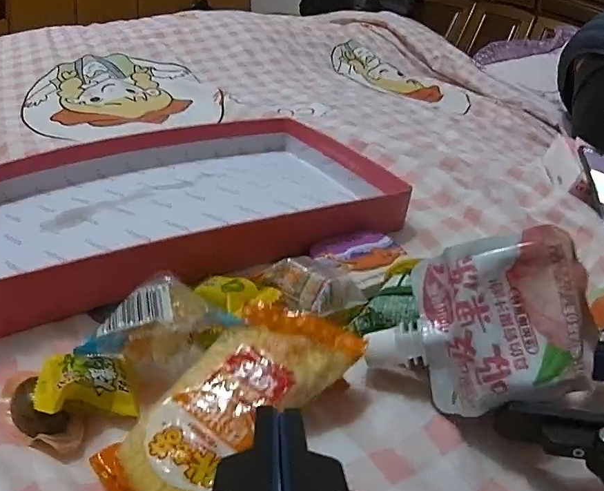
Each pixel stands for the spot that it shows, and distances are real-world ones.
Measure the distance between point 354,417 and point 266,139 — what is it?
0.30 meters

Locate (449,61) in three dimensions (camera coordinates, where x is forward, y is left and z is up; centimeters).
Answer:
(98.0, -38.2, 48.7)

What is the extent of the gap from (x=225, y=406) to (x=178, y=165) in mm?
268

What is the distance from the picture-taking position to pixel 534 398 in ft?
0.47

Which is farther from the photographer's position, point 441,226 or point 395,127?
point 395,127

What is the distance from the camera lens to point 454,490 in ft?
0.45

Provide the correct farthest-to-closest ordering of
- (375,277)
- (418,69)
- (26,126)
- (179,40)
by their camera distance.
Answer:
1. (418,69)
2. (179,40)
3. (26,126)
4. (375,277)

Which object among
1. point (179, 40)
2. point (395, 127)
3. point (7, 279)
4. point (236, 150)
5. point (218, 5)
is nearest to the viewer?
point (7, 279)

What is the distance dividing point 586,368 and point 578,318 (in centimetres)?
2.1

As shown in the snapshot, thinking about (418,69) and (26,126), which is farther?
(418,69)

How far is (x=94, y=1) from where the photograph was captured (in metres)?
2.09

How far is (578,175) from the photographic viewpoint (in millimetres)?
447

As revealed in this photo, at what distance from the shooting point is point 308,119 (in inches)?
20.80

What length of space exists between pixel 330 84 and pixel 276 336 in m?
0.65

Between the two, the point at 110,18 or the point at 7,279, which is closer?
the point at 7,279

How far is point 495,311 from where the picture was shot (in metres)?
0.15

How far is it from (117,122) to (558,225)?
50.0 cm

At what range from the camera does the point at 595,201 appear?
423 mm

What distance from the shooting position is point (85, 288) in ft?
0.60

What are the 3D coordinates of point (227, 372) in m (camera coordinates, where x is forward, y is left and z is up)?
(0.142, 0.026, -0.044)

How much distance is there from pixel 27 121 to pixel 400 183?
0.46 metres

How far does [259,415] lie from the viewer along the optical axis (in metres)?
0.11

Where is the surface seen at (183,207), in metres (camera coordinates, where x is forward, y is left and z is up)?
(0.289, 0.083, 0.028)
